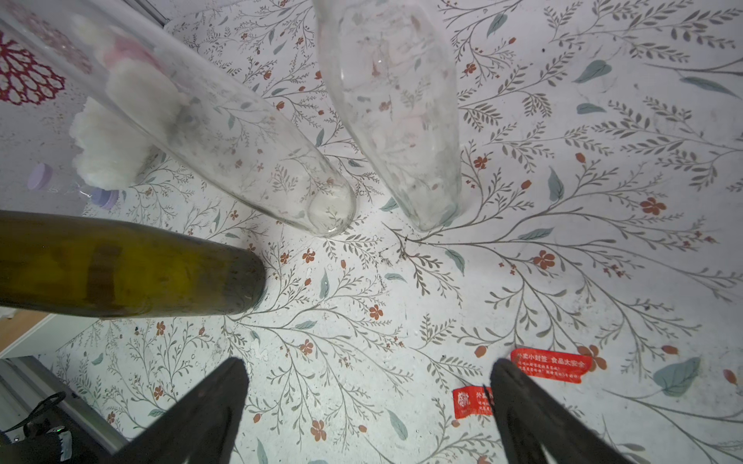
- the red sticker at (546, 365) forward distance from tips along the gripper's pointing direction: 3.3 inches.
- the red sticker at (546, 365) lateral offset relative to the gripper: Right 5.8 inches.
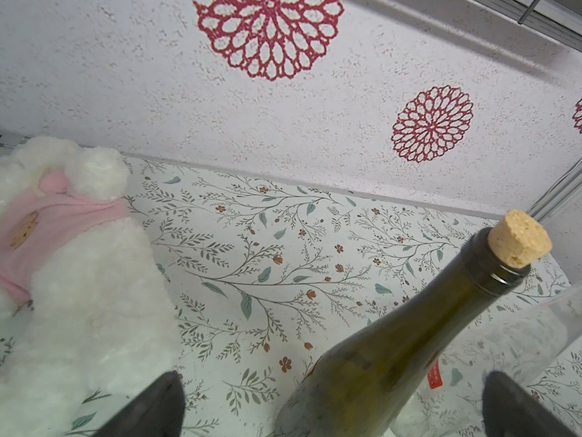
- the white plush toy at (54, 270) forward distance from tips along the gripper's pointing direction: 6.8 inches.
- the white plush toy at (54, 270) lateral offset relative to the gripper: Left 10.2 inches.
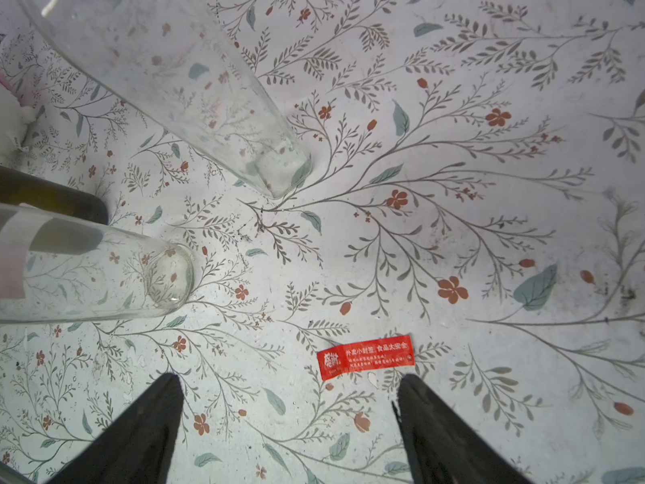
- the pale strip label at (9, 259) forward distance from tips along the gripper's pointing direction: 3.1 inches.
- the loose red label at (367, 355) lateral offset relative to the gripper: Right 2.4 inches.
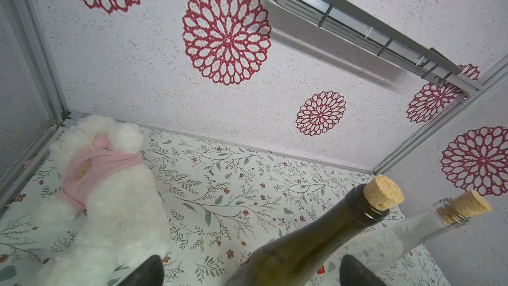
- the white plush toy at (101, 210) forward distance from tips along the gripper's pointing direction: 6.5 inches.
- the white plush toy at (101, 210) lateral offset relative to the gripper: Left 9.4 inches.
